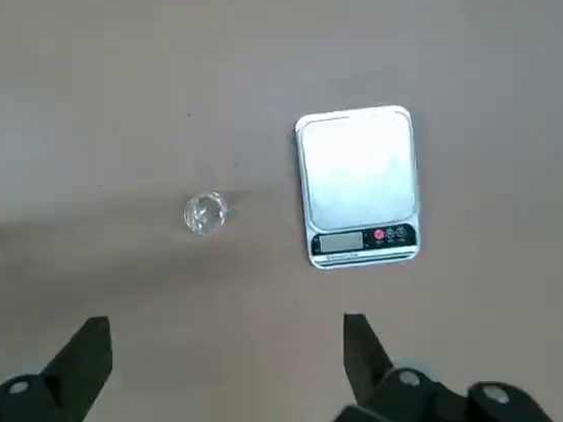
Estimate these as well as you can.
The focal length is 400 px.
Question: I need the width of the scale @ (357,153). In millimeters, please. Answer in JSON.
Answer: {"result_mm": 144}

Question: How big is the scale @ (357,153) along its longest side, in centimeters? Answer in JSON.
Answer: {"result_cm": 20.2}

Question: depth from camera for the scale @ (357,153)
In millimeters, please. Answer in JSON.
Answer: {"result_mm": 495}

